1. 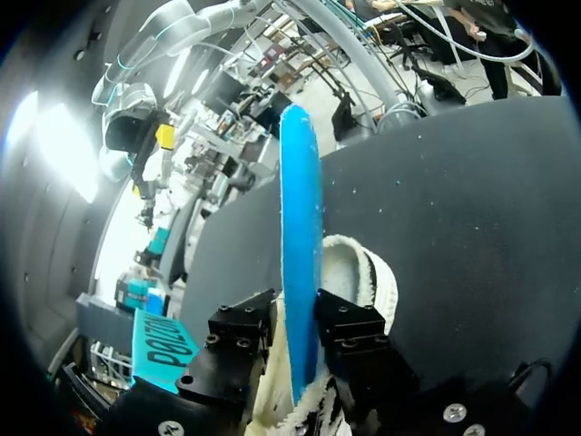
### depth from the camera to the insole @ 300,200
Its depth is about 81 mm.

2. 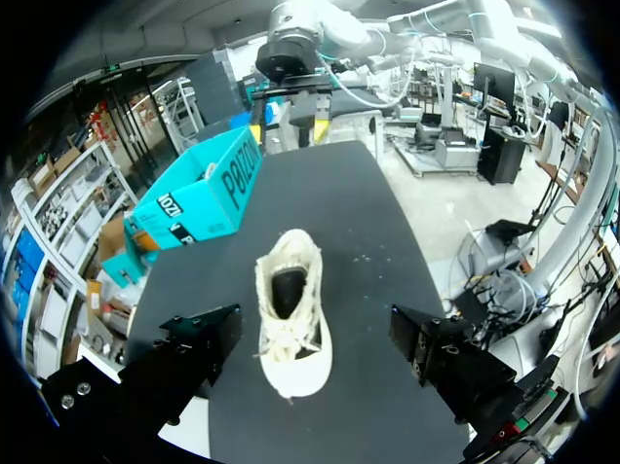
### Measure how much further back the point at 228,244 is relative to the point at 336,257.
88 mm, approximately.

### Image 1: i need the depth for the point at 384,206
Looks like 175 mm.

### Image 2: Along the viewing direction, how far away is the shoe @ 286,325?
I'd say 215 mm.

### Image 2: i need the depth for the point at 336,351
Close to 254 mm.

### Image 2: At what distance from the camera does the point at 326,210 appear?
That's 464 mm.

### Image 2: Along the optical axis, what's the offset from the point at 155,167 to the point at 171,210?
That's about -2079 mm.

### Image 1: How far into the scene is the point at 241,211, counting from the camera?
It's about 432 mm away.

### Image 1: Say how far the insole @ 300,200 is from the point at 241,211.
Close to 374 mm.

